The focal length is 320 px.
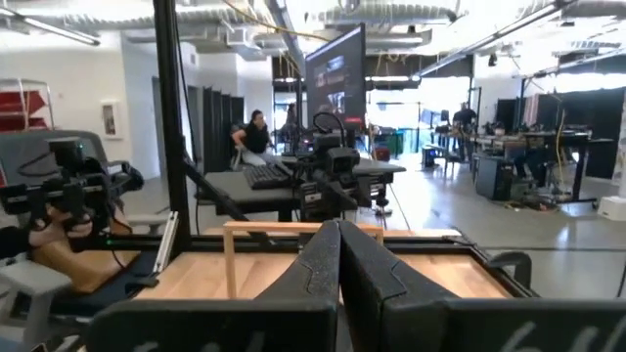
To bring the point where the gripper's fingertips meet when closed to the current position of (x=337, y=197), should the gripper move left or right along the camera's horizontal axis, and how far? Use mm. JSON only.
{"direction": "right", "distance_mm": 41}

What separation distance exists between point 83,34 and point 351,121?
5274mm

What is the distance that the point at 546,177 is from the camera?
14.792ft

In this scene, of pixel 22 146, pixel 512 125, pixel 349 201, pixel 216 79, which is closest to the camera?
pixel 349 201

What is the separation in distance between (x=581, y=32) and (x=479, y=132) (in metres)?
2.023

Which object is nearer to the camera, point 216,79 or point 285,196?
point 285,196

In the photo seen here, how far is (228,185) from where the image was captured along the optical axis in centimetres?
128.5

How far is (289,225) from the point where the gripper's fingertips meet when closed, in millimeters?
400

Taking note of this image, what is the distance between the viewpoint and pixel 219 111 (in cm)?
528.0

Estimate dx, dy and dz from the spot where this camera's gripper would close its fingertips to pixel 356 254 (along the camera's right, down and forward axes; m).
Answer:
(0.001, 0.001, -0.029)

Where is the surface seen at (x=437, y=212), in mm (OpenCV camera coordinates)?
(1590, 442, 3968)

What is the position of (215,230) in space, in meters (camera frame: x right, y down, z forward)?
(-0.281, 0.157, 0.940)

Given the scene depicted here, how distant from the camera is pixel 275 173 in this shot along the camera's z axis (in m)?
1.359

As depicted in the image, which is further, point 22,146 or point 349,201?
point 22,146

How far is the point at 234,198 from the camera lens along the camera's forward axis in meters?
1.091

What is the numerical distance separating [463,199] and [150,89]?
5.303 m

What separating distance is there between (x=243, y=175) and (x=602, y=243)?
3443 mm

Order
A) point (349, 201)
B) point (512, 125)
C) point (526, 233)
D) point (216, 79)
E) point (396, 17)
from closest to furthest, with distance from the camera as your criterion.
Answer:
point (349, 201) < point (526, 233) < point (396, 17) < point (512, 125) < point (216, 79)

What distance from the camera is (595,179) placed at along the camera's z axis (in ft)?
14.109

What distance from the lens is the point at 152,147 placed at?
5452 millimetres

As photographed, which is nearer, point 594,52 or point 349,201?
point 349,201

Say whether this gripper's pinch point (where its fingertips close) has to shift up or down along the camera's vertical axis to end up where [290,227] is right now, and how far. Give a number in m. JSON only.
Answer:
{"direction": "down", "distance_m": 0.060}

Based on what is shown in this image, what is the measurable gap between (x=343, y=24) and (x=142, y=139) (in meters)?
3.690

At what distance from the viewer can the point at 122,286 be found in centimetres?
113.5

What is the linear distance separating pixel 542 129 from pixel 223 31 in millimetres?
4981

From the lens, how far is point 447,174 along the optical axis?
19.038 ft

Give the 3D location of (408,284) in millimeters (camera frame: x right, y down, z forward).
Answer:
(20, 21, 64)
